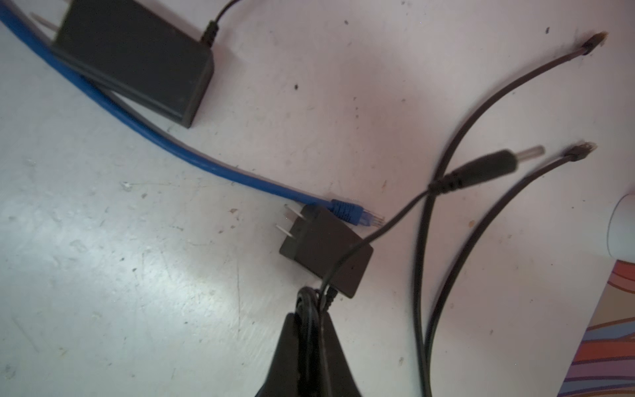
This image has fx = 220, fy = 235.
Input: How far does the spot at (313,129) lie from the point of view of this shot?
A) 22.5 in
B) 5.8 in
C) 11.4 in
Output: B
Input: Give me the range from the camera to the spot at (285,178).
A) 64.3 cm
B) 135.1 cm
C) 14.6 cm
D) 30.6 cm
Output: C
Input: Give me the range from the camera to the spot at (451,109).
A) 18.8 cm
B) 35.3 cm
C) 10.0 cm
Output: A
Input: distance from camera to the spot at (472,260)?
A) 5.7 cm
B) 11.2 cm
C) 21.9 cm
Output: C
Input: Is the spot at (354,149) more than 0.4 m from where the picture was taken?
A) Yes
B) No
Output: B
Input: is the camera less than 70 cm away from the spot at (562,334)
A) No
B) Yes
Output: B
